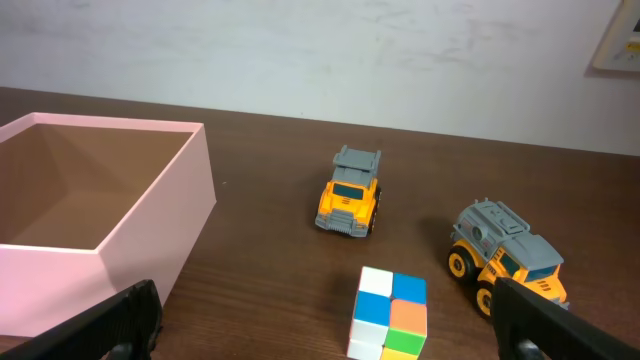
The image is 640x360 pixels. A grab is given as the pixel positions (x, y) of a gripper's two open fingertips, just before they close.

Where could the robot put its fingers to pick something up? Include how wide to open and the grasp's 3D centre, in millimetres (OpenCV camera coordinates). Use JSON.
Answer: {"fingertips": [[320, 182], [383, 197]], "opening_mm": 73, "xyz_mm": [38, 12, 364]}

